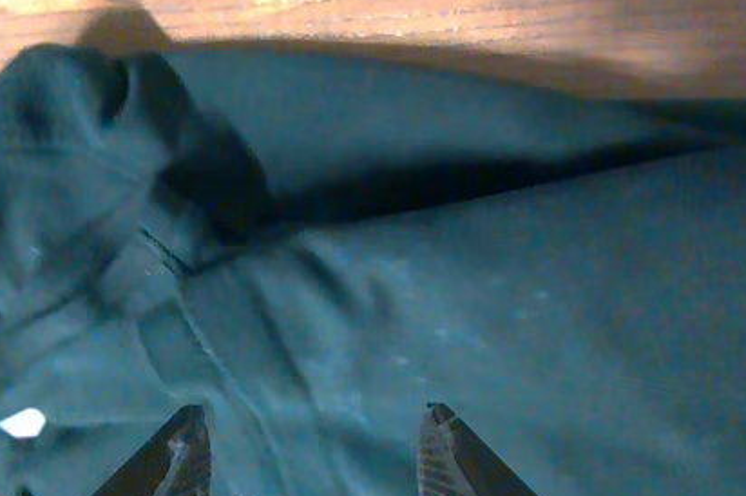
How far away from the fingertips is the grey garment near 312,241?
approximately 0.119 metres
